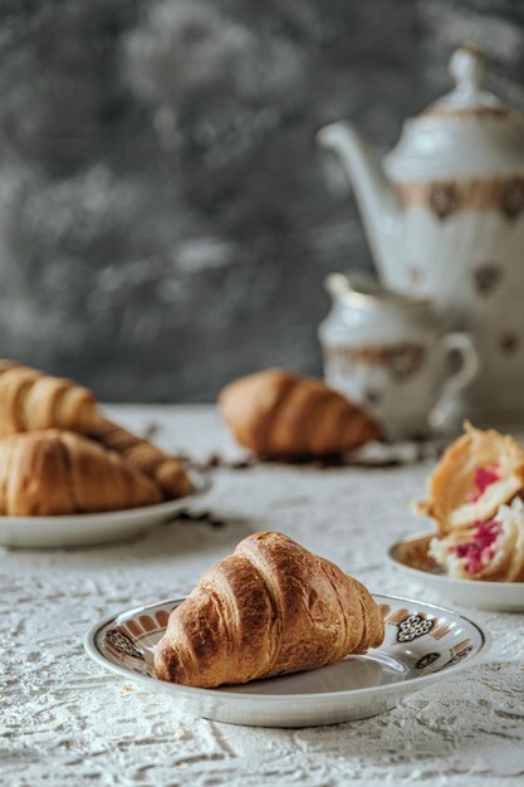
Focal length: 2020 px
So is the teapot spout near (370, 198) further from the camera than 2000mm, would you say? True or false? false
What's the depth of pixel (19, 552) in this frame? 103.2cm or so.
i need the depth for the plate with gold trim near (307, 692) I'd say 78.8cm.
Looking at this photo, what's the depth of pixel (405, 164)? It's 140.1cm away.
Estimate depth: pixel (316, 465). About 126.1cm.
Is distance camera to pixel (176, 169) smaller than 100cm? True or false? false
